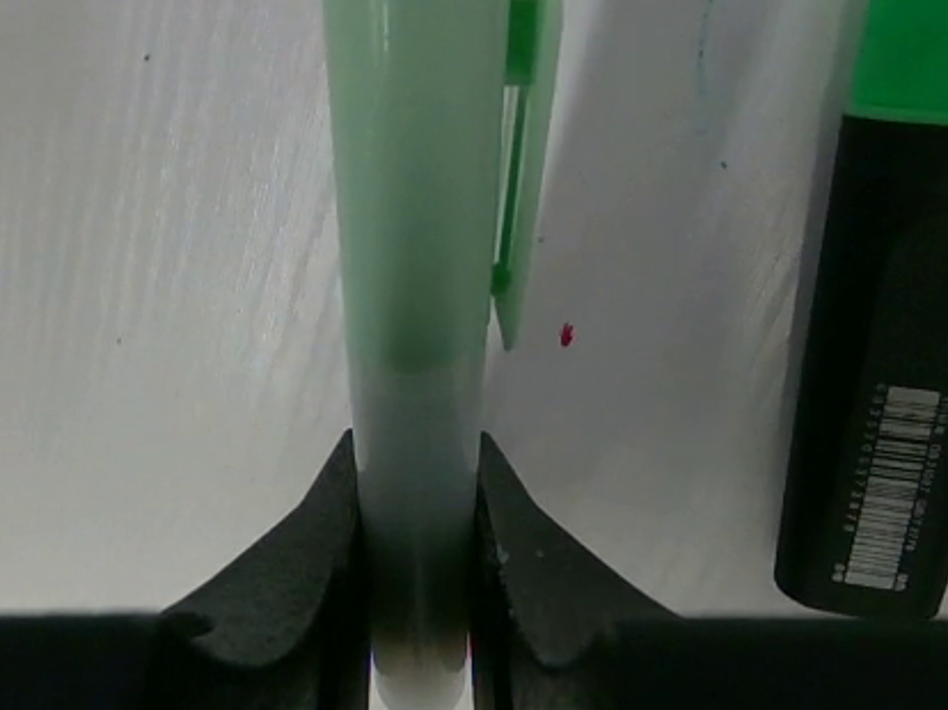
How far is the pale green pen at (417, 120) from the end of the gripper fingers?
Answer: Distance from the claw tips to the pale green pen at (417, 120) is estimated at 3.4 inches.
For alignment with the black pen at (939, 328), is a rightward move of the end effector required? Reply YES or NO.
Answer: YES
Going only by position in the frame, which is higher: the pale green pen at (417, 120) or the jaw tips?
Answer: In the frame, the pale green pen at (417, 120) appears higher than the jaw tips.
